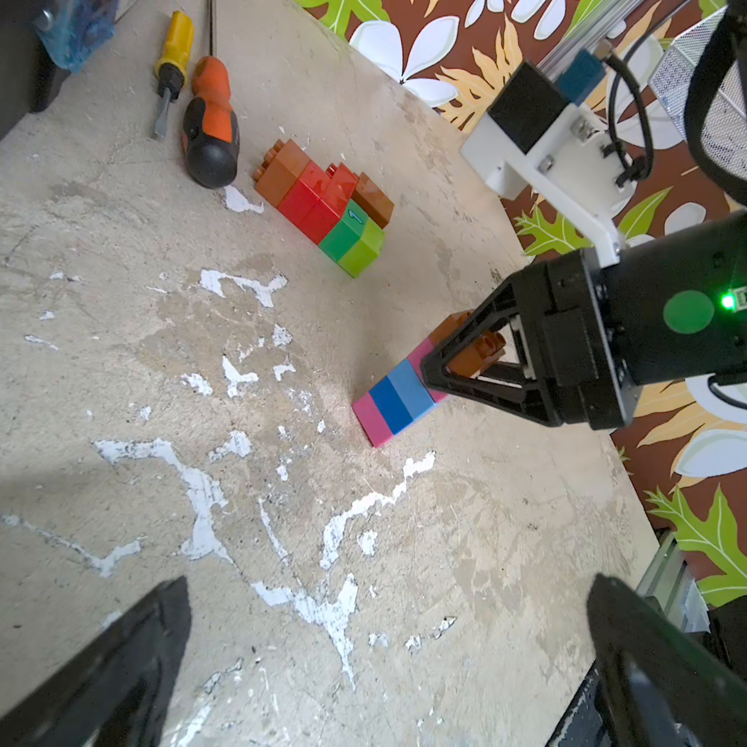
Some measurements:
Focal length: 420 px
If a crop mistakenly cut the screwdriver at x=210, y=120 out of the photo, which half was kept, left or right?
Right
Going straight to the screwdriver at x=210, y=120 from the pink brick at x=368, y=413, does the wrist move toward the image's right or left side?
Left
